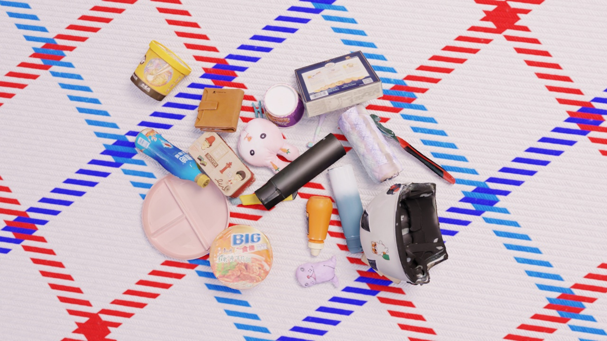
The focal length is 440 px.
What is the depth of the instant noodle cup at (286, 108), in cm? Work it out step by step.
Edge pixels: (283, 83), (283, 127)
Physical size across the line of sight ~ 11.0 cm
Size in the image = 127 - 83 = 44 px
Distance from the camera = focal length * physical size / size in the image = 440 * 11.0 / 44 = 110.0 cm
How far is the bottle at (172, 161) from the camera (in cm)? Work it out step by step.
Edge pixels: (137, 134), (208, 184)
Physical size across the line of sight ~ 21.7 cm
Size in the image = sqrt((208 - 137)**2 + (184 - 134)**2) = 87 px
Distance from the camera = focal length * physical size / size in the image = 440 * 21.7 / 87 = 109.7 cm
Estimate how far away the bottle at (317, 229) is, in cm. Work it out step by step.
Edge pixels: (318, 195), (318, 255)
Physical size across the line of sight ~ 14.9 cm
Size in the image = 255 - 195 = 60 px
Distance from the camera = focal length * physical size / size in the image = 440 * 14.9 / 60 = 109.3 cm
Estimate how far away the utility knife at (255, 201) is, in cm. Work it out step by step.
Edge pixels: (229, 200), (296, 195)
Physical size across the line of sight ~ 17.3 cm
Size in the image = sqrt((296 - 229)**2 + (200 - 195)**2) = 67 px
Distance from the camera = focal length * physical size / size in the image = 440 * 17.3 / 67 = 113.6 cm
